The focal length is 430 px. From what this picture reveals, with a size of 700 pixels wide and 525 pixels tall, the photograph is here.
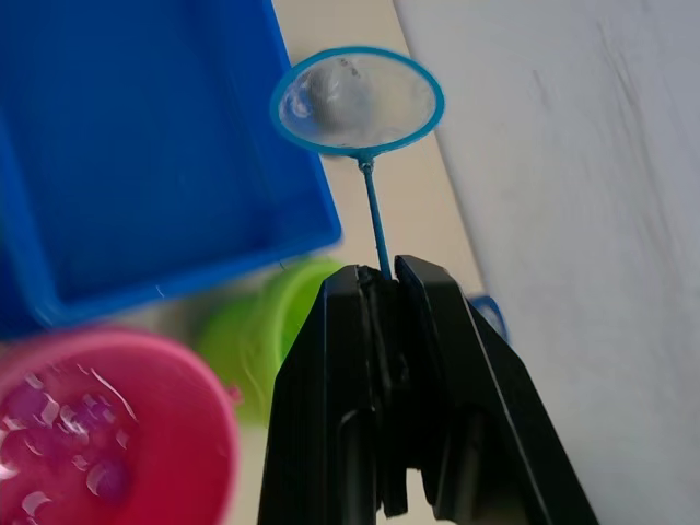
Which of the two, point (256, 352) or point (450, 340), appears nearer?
point (450, 340)

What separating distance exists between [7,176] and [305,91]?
0.448 feet

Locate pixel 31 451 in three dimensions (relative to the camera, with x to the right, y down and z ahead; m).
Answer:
(-0.160, 0.096, 0.210)

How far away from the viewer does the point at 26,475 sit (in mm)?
209

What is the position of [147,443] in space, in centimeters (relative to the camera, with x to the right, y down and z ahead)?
(-11.4, 10.2, 23.6)

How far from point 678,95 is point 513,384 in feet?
2.00

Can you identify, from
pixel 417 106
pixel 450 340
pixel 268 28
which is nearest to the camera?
pixel 450 340

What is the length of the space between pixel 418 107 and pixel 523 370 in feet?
0.49

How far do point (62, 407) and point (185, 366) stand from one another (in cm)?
7.7

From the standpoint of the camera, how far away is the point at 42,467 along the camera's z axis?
21.3cm

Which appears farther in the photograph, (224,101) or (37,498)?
(224,101)

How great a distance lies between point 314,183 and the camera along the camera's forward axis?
1.149 feet

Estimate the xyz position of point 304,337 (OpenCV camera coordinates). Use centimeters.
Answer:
(-0.7, 1.2, 6.7)

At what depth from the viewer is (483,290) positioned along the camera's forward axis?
69.0 cm

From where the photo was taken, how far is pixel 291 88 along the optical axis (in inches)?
7.39

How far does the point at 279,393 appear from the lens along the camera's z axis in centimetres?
6.2

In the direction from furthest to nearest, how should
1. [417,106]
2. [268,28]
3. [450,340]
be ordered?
[268,28] → [417,106] → [450,340]

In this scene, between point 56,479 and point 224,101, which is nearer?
point 56,479

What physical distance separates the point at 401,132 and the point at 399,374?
0.14m

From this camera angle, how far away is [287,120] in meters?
0.18

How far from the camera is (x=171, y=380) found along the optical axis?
0.21 metres

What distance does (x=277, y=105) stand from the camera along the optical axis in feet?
0.61

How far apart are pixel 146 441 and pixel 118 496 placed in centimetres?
3.1
